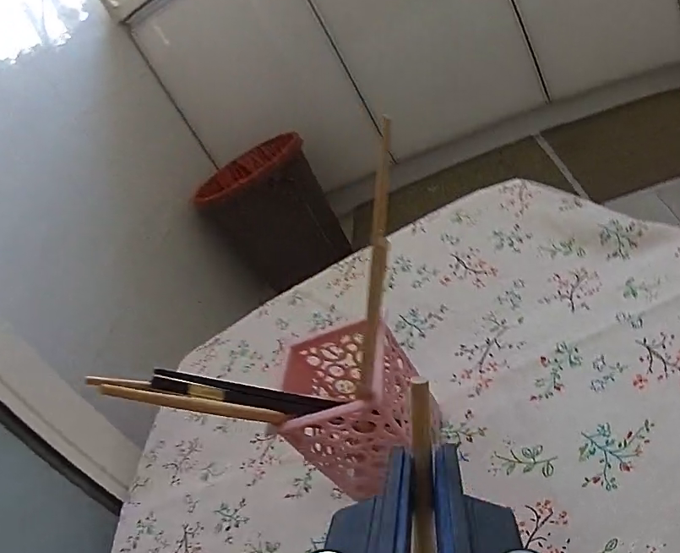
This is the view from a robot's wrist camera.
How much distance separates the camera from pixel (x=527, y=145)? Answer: 117.5 cm.
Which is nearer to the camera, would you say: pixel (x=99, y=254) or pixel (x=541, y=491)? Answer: Pixel (x=541, y=491).
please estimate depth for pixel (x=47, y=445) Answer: 44.9 cm.
